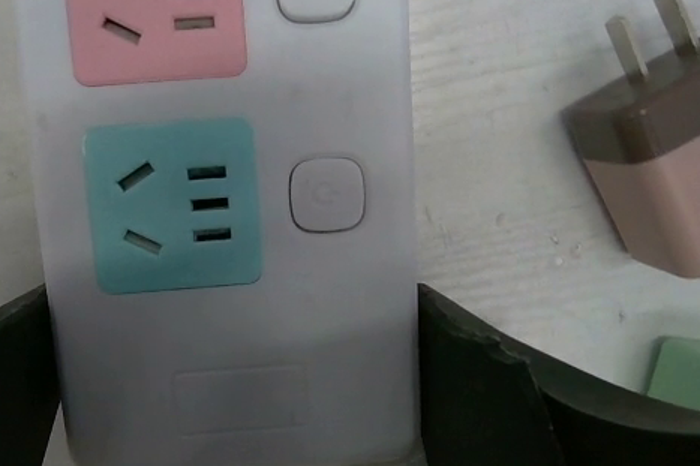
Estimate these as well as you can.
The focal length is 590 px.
[request] If motion from the power strip @ (219, 164)'s position to the brown plug @ (670, 185)'s position continued one more equal step, would it end up to the left or right of the brown plug @ (670, 185)?
[reply] right
[request] If the camera were level and pointing due south, would the brown plug @ (670, 185) be toward the east or west?
[reply] west
[request] To centre the power strip @ (219, 164) in the frame, would a right or left pan of the camera help?
[reply] left
